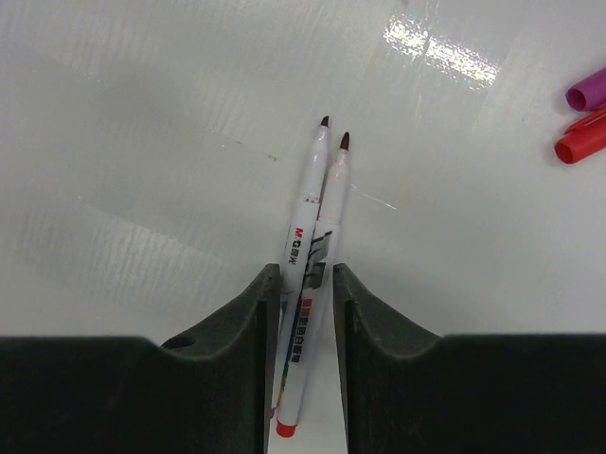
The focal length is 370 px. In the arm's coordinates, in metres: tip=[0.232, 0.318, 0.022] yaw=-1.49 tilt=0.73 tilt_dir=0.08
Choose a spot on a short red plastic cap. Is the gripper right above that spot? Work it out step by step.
Short red plastic cap: at (285, 430)
Spot straight below the gripper: (306, 269)
Gap right in the picture ≈ -0.010 m
Gap up in the picture ≈ -0.078 m
Picture right, in the arm's axes = (cos(yaw), sin(yaw)) = (cos(-1.49), sin(-1.49)) = (0.081, -0.997)
Picture up, in the arm's axes = (-sin(yaw), cos(yaw)) = (0.997, 0.081)
Move = gap right × picture right + gap up × picture up = -0.010 × (0.081, -0.997) + (-0.078) × (0.997, 0.081) = (-0.079, 0.004) m
New position = tip + move = (0.232, 0.318) + (-0.079, 0.004) = (0.153, 0.322) m
Length of the move = √((-0.079)² + 0.004²) = 0.079 m
Lined up (within 0.02 m)? 0.079 ≥ 0.02, so no
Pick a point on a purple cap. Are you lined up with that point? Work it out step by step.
Purple cap: at (585, 95)
Spot straight below the gripper: (306, 269)
Gap right in the picture ≈ 0.106 m
Gap up in the picture ≈ 0.067 m
Picture right, in the arm's axes = (cos(yaw), sin(yaw)) = (cos(-1.49), sin(-1.49)) = (0.081, -0.997)
Picture up, in the arm's axes = (-sin(yaw), cos(yaw)) = (0.997, 0.081)
Move = gap right × picture right + gap up × picture up = 0.106 × (0.081, -0.997) + 0.067 × (0.997, 0.081) = (0.075, -0.100) m
New position = tip + move = (0.232, 0.318) + (0.075, -0.100) = (0.307, 0.218) m
Length of the move = √(0.075² + (-0.100)²) = 0.125 m
Lined up (within 0.02 m)? 0.125 ≥ 0.02, so no
